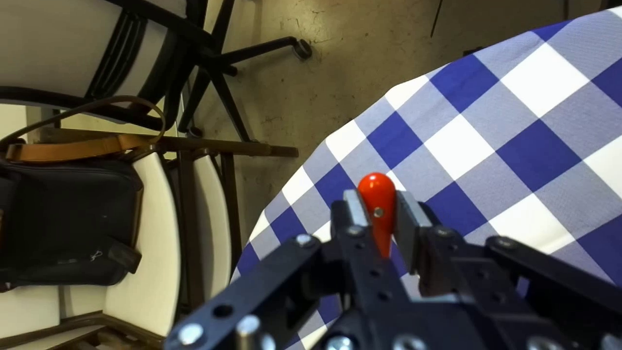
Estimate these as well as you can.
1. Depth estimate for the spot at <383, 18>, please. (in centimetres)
Approximately 116.8 cm
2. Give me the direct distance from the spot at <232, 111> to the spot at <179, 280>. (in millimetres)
Approximately 737 mm
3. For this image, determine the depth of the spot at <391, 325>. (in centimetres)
Approximately 7.7 cm
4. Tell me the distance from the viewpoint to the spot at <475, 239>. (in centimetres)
Approximately 31.2 cm
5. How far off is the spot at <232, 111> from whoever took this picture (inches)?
Approximately 54.3 in
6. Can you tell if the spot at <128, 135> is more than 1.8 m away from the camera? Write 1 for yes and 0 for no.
0
